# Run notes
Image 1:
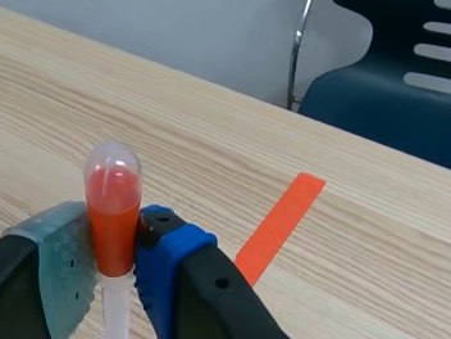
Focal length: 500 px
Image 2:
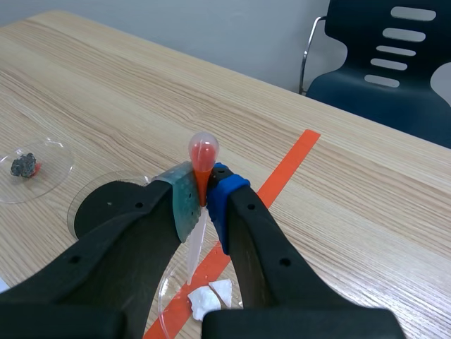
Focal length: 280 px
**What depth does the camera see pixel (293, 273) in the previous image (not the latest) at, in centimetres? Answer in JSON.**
{"value_cm": 30.6}

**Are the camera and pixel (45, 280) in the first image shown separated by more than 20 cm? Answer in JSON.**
{"value": false}

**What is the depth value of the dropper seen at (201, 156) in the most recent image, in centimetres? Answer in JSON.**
{"value_cm": 10.6}

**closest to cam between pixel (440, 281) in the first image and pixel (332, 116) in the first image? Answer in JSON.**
{"value": "pixel (440, 281) in the first image"}

